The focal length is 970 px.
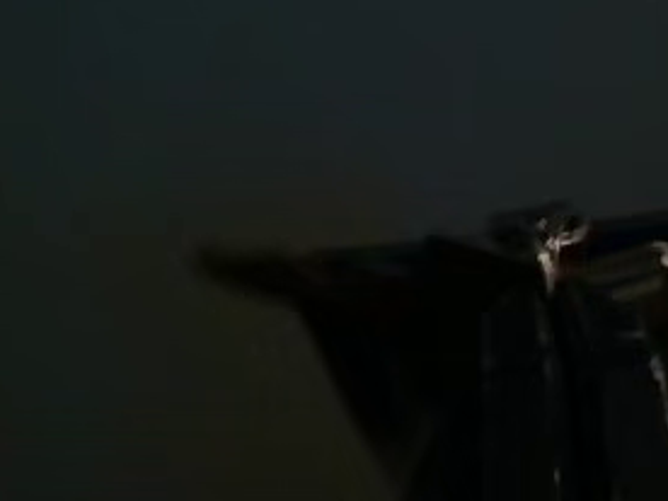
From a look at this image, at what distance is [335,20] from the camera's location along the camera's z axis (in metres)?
0.398

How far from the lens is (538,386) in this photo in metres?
0.086

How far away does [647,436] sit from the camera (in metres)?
0.077

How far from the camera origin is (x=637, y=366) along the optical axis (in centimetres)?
8.5

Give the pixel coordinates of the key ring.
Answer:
(560, 233)

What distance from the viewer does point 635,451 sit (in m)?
0.077

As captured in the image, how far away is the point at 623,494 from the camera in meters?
0.073

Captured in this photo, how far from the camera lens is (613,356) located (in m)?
0.087

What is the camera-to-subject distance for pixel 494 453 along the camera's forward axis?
0.082m
